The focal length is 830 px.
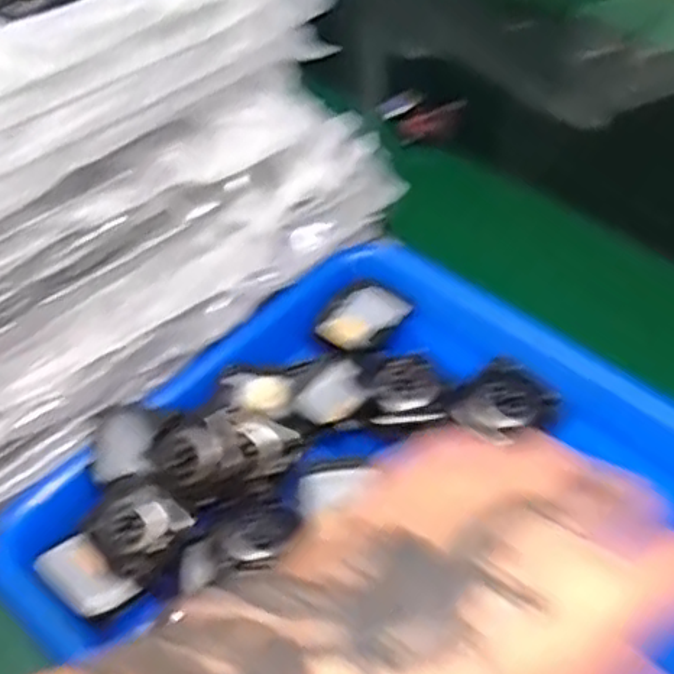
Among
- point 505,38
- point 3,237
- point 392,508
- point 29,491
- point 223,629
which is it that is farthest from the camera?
point 505,38

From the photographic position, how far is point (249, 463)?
37.0 cm

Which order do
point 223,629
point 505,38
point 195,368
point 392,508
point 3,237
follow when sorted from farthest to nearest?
point 505,38 → point 195,368 → point 3,237 → point 392,508 → point 223,629

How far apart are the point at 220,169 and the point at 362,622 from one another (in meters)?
0.232

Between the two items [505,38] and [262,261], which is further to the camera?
[505,38]

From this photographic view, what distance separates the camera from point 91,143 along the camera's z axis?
337mm

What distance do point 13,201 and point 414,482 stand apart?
19.5 centimetres

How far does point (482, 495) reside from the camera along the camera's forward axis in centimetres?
23.7

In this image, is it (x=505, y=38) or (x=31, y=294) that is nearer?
(x=31, y=294)

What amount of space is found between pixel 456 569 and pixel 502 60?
0.651 meters

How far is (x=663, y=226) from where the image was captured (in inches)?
44.61

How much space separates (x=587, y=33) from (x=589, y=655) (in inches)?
25.92

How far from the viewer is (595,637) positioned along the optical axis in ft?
0.696

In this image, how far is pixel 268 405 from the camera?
15.81 inches

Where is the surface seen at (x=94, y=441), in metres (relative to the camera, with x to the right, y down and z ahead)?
(-0.108, 0.047, 0.378)

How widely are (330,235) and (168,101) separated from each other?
111 mm

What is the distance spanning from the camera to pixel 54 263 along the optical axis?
0.352 metres

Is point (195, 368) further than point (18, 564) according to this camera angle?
Yes

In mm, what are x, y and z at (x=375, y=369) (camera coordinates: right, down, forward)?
(19, 16, 405)

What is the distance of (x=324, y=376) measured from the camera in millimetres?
408

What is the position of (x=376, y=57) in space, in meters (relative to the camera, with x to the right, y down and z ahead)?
(0.048, -0.336, 0.992)

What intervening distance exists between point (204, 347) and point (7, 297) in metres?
0.095

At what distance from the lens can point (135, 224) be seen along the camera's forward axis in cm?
36.7
